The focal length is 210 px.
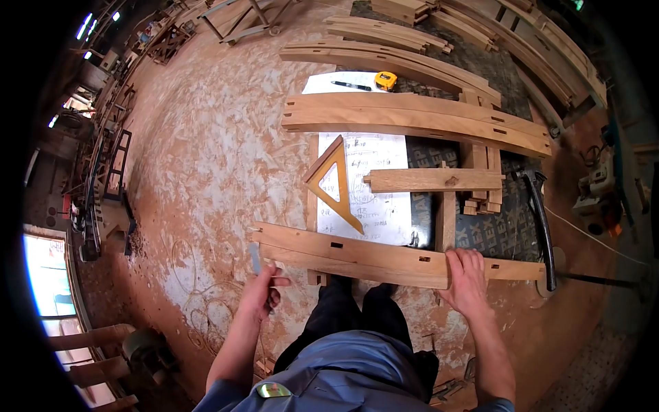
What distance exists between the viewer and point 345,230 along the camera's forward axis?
0.465m

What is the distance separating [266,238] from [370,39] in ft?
2.571

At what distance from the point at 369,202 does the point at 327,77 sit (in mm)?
473

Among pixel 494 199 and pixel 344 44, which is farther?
pixel 344 44

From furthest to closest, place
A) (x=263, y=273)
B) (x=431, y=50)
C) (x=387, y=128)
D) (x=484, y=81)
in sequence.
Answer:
1. (x=431, y=50)
2. (x=484, y=81)
3. (x=387, y=128)
4. (x=263, y=273)

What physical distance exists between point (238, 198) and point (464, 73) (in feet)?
5.007

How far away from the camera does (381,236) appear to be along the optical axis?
1.494ft

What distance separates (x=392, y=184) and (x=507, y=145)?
1.105 feet

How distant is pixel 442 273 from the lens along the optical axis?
1.278 feet

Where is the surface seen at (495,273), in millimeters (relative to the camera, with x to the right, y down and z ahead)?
(334, 140, 371)

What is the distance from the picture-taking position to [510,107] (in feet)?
1.722

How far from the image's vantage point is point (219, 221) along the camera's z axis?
1408 mm

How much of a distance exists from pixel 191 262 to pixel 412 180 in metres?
1.861

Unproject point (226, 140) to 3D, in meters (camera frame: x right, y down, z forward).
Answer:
(-0.988, -0.580, 1.458)

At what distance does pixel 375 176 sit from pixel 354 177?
59 millimetres

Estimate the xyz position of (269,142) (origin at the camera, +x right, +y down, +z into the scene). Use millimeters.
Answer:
(-562, -496, 1412)

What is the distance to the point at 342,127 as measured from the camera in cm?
46.3

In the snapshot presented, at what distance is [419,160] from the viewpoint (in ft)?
1.807

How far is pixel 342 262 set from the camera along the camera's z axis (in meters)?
0.416

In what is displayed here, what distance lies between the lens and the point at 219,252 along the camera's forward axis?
4.602 ft

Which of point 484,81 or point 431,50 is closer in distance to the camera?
point 484,81

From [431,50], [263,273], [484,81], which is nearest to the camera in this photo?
[263,273]
